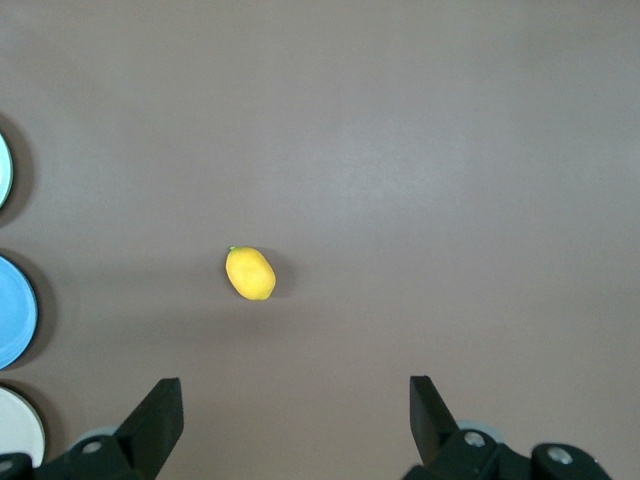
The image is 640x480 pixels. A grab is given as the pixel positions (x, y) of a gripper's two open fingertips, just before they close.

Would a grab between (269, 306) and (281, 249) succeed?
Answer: No

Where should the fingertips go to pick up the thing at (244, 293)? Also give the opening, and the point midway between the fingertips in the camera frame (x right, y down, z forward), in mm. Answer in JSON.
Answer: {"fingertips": [[230, 288], [272, 255]], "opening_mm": 80, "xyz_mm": [-106, 46, 579]}

